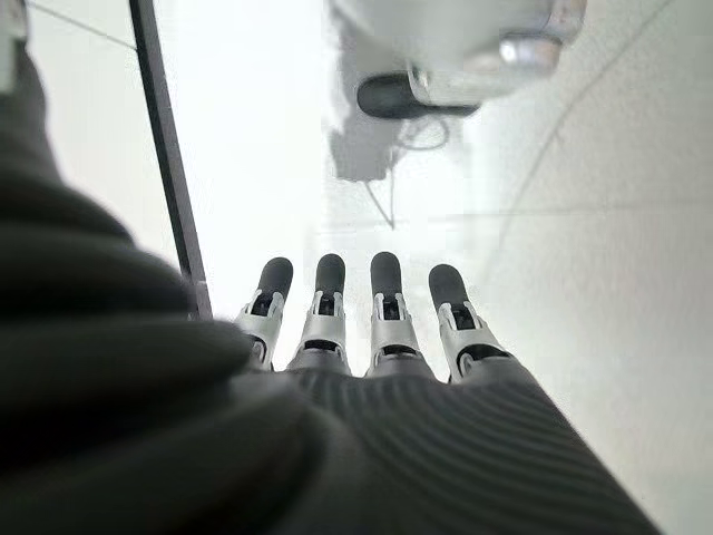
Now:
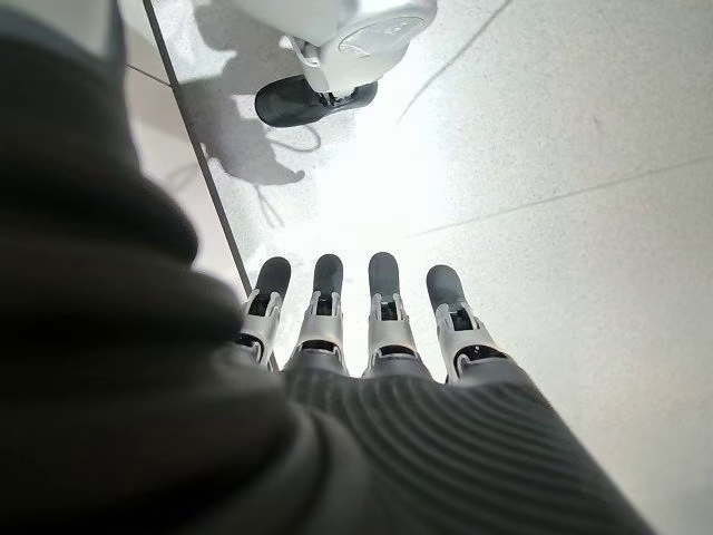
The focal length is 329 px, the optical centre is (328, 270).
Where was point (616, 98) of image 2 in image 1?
[602, 118]
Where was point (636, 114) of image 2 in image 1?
[625, 139]
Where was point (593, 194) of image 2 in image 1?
[560, 219]
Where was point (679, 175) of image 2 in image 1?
[671, 216]
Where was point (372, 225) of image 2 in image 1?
[326, 209]
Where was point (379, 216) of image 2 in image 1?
[333, 202]
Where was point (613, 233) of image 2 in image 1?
[578, 266]
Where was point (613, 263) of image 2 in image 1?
[574, 300]
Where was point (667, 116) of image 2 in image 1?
[666, 146]
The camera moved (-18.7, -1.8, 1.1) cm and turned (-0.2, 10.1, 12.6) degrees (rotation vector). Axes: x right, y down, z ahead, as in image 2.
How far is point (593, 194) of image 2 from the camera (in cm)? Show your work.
In image 1: (560, 219)
Lens distortion: small
Without the rotation = (560, 219) rotated by (0.2, -10.1, -12.6) degrees = (468, 184)
Shift in x = 468 - 593 = -125 px
Pixels from centre = 468 - 328 = 140 px
Depth = (focal length × move right - pixels from centre × move ahead) / shift = (329 × (-18.7) - 140 × 1.1) / (-125) = (-6152.3 - 154) / (-125) = -6306.3 / (-125) = 50.5 cm
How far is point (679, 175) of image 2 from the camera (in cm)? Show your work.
In image 1: (671, 216)
Lens distortion: too large to triangulate
Estimated depth ≈ 48.9 cm
